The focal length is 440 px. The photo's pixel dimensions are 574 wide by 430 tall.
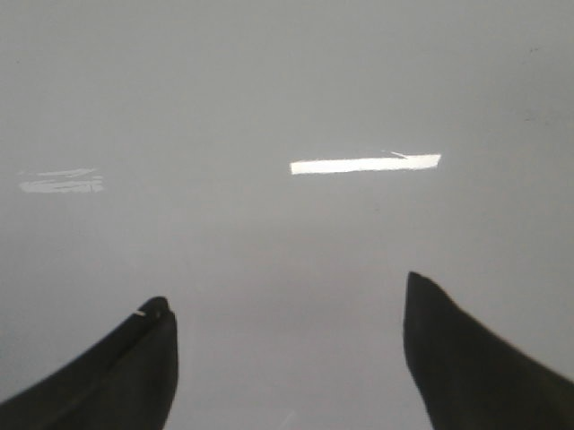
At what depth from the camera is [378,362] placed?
0.40 m

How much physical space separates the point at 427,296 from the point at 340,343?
0.31 meters

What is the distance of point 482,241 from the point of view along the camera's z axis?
1.261 ft

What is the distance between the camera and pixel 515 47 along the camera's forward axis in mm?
374

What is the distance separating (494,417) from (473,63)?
0.36m

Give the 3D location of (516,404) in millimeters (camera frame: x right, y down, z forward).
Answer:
(35, 30, 67)

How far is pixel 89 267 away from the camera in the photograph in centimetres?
41.6

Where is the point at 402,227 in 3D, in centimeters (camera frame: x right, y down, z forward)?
(10.4, 2.0, 38.8)

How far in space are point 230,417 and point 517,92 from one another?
0.38 m

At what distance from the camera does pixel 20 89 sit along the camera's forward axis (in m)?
0.42

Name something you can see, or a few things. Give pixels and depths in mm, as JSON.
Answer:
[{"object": "board", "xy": [268, 71], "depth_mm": 394}]

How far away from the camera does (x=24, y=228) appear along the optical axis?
0.42m

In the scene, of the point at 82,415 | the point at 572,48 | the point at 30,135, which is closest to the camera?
the point at 82,415

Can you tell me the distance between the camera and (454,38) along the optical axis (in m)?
0.38

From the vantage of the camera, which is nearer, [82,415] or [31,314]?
[82,415]

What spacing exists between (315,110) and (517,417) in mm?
344

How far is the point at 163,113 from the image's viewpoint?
0.40 meters

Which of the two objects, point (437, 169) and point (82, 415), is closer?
point (82, 415)
